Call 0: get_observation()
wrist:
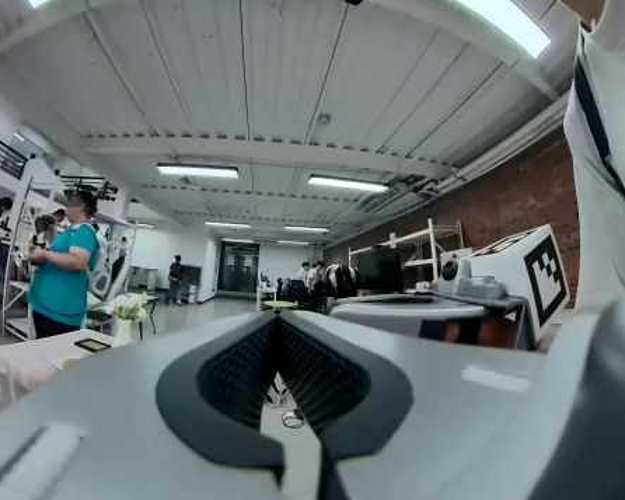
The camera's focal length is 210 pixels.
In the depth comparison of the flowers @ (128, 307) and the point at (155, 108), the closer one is the flowers @ (128, 307).
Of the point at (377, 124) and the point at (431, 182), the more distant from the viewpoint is the point at (431, 182).
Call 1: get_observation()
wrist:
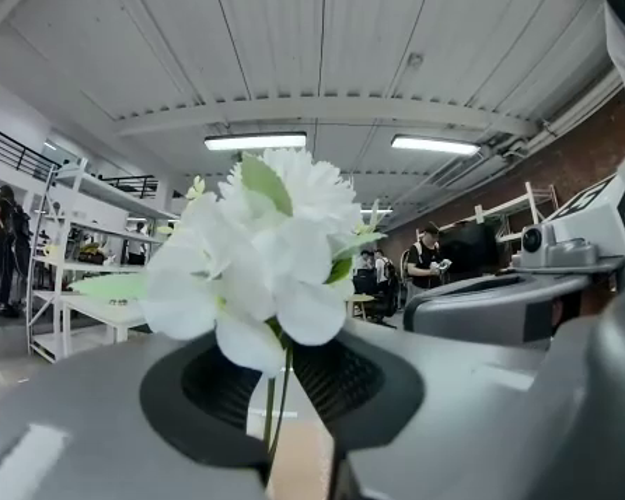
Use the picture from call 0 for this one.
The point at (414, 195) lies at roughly 3.87 m from the camera.
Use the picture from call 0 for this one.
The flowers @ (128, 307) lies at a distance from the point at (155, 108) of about 2.29 m.
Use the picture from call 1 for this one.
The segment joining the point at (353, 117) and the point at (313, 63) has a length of 0.68 m.
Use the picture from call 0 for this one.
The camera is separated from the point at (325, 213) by 5.57 m.
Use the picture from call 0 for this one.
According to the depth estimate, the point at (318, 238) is 5.92 m from the camera.
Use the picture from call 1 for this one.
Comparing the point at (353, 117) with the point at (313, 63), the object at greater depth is the point at (353, 117).
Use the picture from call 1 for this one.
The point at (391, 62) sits 1.45 m from the camera.
